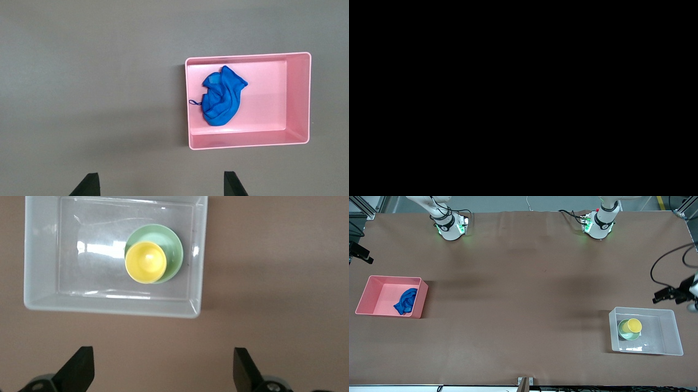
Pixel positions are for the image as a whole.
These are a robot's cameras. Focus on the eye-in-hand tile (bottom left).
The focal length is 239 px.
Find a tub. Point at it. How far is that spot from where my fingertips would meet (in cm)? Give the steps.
Where the fingertips would meet: pixel (163, 361), depth ≈ 16.4 cm
Tub: pixel (40, 245), depth ≈ 46.2 cm
Forward = object depth − fingertip depth = 46.2 − 16.4 = 29.8 cm
Right of the fingertips ≈ -26.0 cm
Down from the fingertips ≈ -11.5 cm
Straight-line distance = √(forward² + right² + down²) = √(29.8² + (-26.0)² + (-11.5)²) = 41.2 cm
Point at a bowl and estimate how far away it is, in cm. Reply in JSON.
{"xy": [172, 250], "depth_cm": 51.0}
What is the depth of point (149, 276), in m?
0.448
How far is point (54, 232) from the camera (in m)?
0.506
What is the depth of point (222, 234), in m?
0.528
